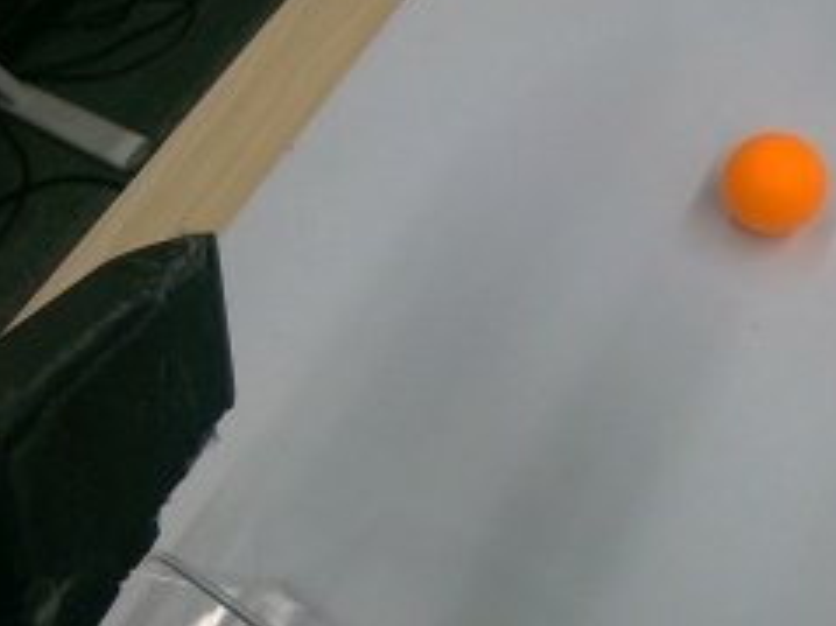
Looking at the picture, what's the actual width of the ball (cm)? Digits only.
4.1
